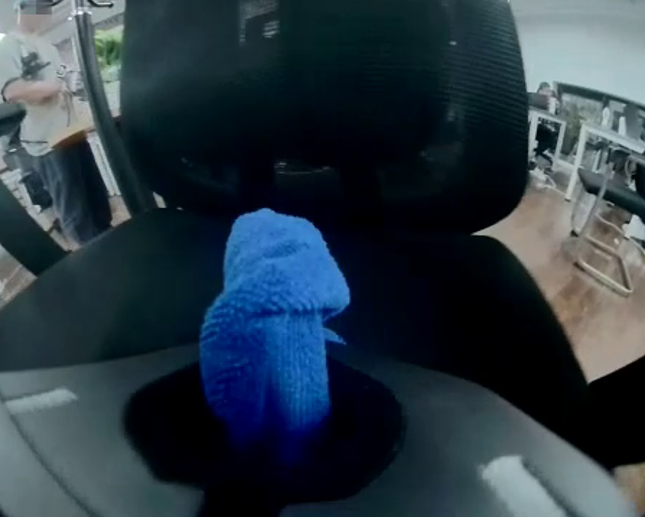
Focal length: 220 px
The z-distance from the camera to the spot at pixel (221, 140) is 0.191 meters.
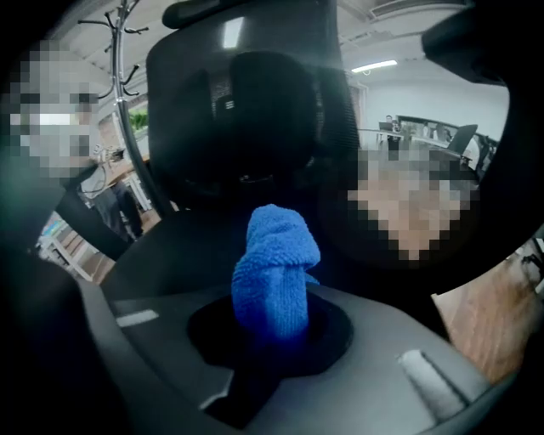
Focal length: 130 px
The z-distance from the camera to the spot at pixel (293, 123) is 0.180 meters.
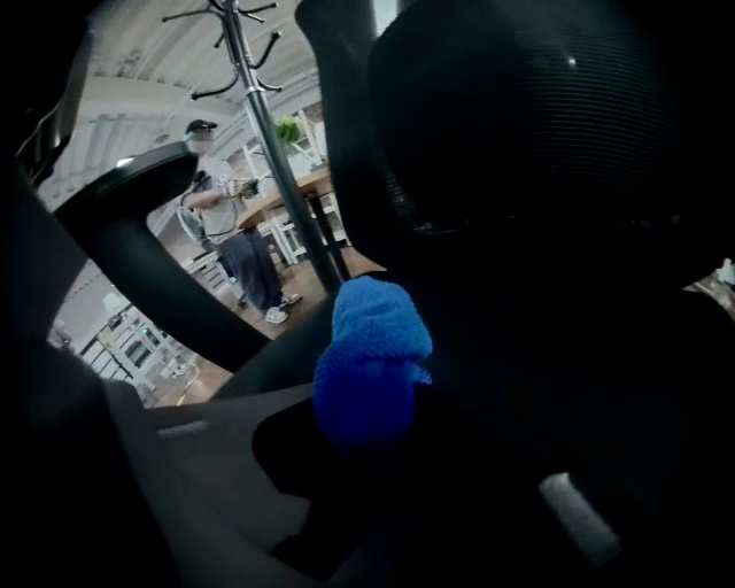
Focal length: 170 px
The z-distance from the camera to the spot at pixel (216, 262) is 1.584 meters.
